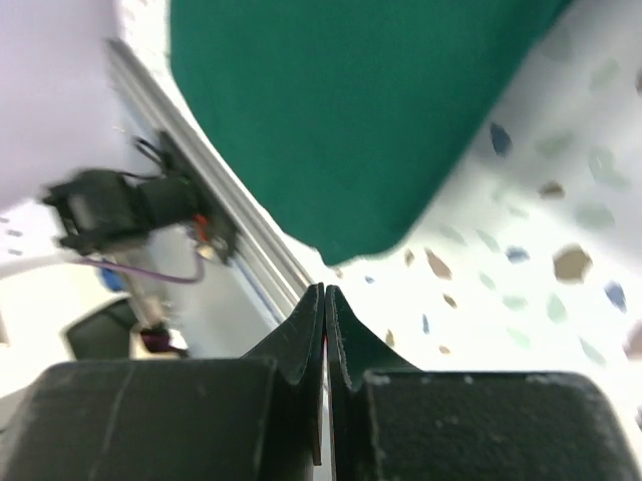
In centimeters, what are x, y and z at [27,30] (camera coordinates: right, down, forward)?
(-39.3, -28.2, 51.0)

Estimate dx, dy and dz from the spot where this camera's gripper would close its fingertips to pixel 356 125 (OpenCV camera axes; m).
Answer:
(0.013, -0.068, 0.014)

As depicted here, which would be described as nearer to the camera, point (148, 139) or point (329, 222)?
point (329, 222)

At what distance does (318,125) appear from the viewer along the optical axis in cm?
17.9

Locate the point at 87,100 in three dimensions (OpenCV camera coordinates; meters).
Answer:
(-0.383, -0.232, 0.618)

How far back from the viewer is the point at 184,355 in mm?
868

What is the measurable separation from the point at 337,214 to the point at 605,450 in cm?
16.9

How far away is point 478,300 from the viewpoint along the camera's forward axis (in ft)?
0.721

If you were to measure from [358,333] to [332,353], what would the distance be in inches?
0.53

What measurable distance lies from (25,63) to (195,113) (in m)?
0.466

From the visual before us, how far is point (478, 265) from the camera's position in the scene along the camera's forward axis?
8.34 inches

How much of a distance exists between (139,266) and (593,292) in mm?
850

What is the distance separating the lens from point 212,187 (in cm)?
45.2

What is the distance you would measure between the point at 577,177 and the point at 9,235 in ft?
1.508

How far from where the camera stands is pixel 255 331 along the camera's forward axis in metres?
0.493

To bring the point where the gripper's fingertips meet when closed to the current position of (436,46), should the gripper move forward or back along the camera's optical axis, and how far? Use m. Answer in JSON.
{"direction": "back", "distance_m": 0.022}

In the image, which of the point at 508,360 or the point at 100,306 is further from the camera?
the point at 100,306

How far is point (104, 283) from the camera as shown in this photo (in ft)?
7.889

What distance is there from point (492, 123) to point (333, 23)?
84 millimetres

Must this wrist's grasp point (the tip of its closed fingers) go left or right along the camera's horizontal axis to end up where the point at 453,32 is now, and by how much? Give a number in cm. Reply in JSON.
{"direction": "right", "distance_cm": 4.0}

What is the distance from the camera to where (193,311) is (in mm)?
699

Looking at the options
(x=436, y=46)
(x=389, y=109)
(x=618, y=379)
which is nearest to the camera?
(x=436, y=46)

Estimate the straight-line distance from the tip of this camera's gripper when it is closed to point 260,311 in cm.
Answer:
32.3

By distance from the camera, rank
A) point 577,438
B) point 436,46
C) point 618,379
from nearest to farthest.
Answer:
point 577,438 → point 436,46 → point 618,379

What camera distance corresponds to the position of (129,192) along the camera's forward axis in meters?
0.423

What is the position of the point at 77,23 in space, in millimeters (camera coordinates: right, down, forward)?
(-346, -307, 536)

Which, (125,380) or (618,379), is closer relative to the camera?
(125,380)
